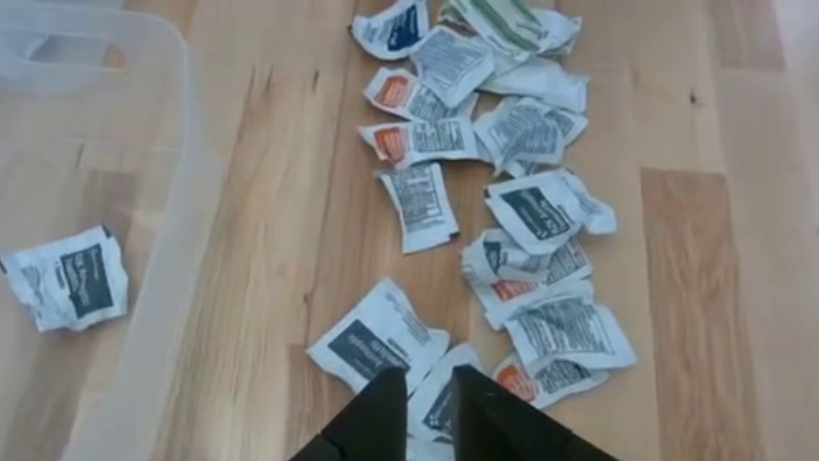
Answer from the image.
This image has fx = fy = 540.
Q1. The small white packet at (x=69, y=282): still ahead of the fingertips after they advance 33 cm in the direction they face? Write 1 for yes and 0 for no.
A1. 0

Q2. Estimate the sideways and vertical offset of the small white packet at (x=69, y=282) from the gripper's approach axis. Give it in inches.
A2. 6.3 in to the left and 0.9 in down

